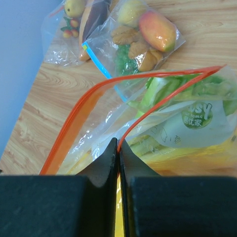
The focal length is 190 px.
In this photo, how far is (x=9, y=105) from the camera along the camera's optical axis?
696mm

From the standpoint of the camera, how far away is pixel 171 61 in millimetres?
383

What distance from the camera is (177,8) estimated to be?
41.0 centimetres

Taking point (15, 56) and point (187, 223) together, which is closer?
point (187, 223)

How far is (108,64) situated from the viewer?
1.467 ft

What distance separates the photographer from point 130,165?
0.304 ft

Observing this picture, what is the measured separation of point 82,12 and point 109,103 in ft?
1.027

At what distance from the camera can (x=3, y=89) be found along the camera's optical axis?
26.37 inches

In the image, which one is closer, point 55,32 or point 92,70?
point 92,70

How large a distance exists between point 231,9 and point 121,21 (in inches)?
8.34

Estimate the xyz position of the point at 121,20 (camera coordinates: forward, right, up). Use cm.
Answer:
(41.6, 0.6, 21.5)

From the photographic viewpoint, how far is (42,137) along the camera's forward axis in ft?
1.860

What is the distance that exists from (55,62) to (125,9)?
0.252 meters

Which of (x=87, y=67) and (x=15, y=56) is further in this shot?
(x=15, y=56)

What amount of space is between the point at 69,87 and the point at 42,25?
217mm

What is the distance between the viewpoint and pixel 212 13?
1.175ft

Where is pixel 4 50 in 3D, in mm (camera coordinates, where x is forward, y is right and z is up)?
(641, -386, 231)
